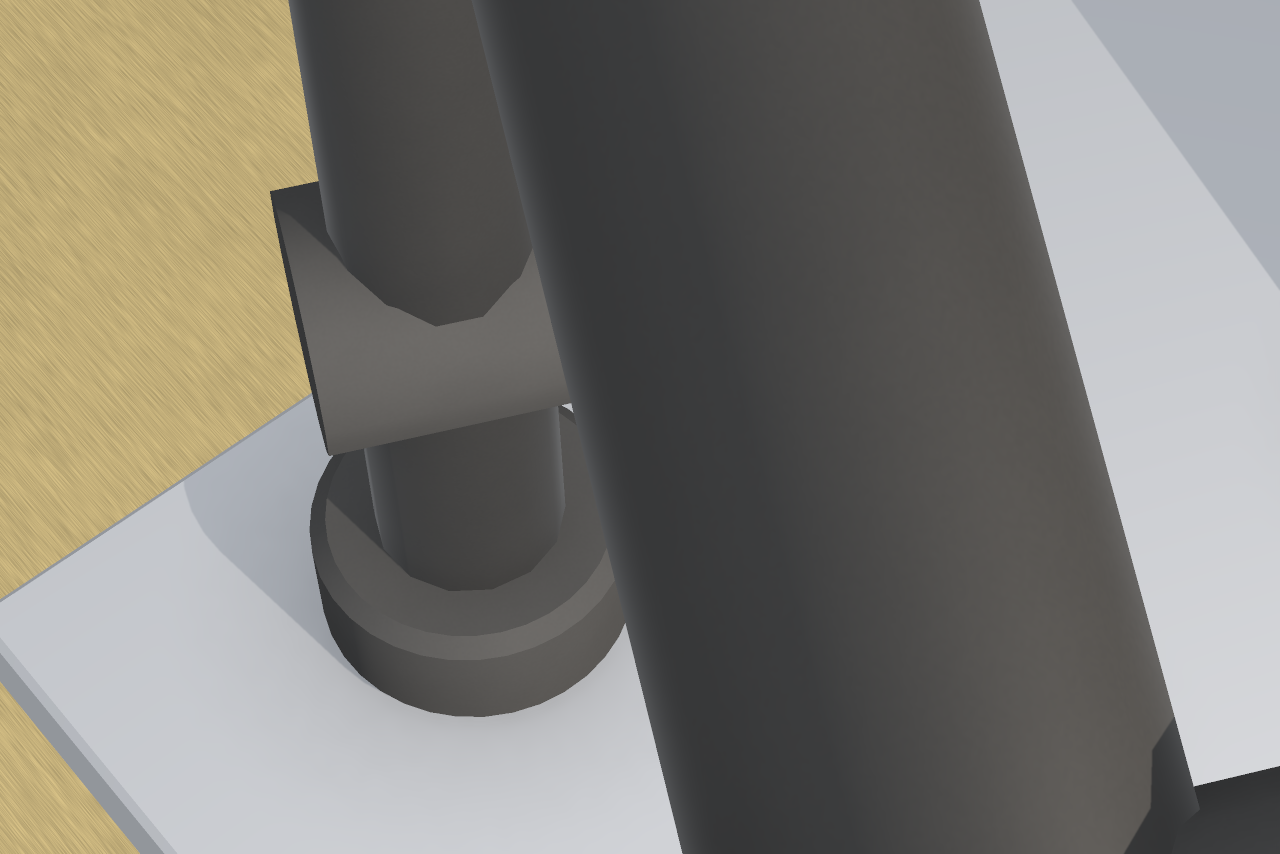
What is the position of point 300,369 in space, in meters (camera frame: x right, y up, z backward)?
(-0.193, 0.033, -1.919)

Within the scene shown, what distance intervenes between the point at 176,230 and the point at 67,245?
0.064m

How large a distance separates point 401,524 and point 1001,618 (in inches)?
19.09

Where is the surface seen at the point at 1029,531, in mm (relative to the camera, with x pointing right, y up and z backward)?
(32, -8, -273)

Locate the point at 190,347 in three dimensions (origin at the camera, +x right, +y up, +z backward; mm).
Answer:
(-257, 46, -1928)

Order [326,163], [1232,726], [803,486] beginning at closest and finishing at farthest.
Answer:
[803,486] → [326,163] → [1232,726]

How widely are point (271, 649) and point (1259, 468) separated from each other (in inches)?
9.54

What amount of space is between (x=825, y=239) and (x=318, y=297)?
40.6 cm

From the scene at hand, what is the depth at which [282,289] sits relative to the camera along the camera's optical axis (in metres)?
1.949

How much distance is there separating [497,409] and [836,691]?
428 mm

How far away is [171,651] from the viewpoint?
2.613ft

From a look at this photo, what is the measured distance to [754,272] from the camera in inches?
10.78

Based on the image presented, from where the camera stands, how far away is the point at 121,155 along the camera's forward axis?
2.005 m

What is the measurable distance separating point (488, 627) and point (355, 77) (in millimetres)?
181

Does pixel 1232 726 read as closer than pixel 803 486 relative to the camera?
No

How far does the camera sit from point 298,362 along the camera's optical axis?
1921 millimetres

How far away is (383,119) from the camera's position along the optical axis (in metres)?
0.623

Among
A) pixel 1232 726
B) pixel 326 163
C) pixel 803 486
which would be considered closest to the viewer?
pixel 803 486

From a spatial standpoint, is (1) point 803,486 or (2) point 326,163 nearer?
(1) point 803,486

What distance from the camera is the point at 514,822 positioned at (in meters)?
0.770

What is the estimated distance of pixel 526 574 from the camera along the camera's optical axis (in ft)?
2.511

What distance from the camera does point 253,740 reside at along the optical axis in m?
0.783
